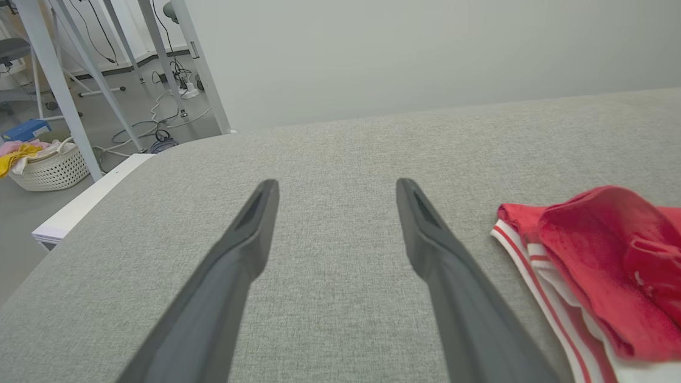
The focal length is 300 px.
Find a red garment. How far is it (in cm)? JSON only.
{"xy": [629, 247], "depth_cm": 14.3}
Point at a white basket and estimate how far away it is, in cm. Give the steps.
Location: (56, 173)
Endpoints: (42, 159), (59, 189)
Span in the image = √((59 - 42)² + (189 - 159)²) = 34 px
Real span ≈ 12.7 cm
Distance = focal length · real span / span in the image = 300 · 12.7 / 34 = 112.1 cm
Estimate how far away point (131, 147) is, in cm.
136.0
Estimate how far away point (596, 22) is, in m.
0.523
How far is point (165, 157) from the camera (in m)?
0.445
